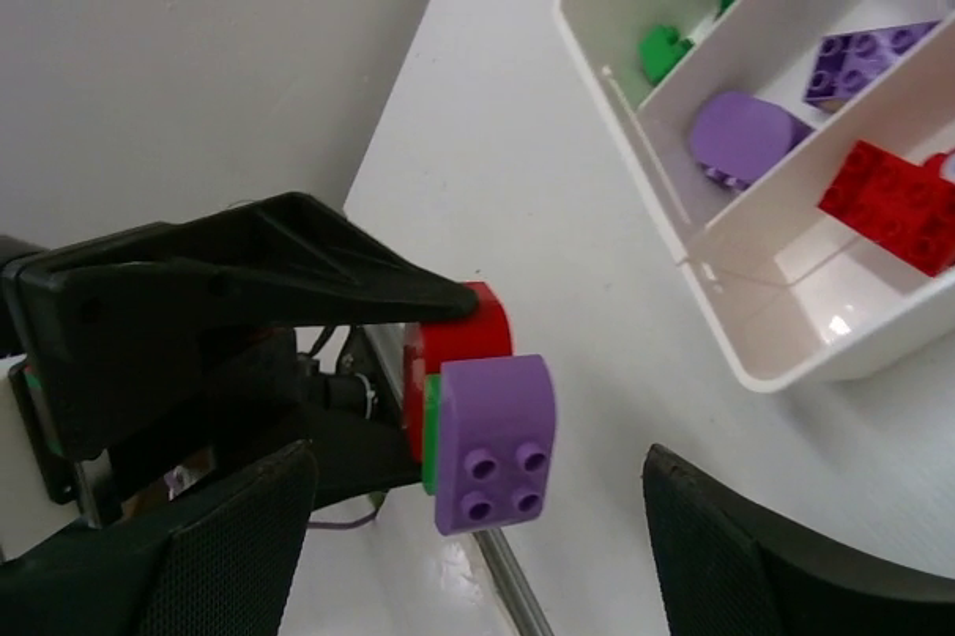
Tell me if the red lego at (x=916, y=213) is up or down from the purple brick at (x=498, y=408) in this photo.

up

If only the gripper can move, must it move right to line up with the red lego at (x=916, y=213)? Yes or no?

yes

When the purple brick at (x=498, y=408) is moved to the red lego at (x=916, y=213), does it go right or left in the photo?

right

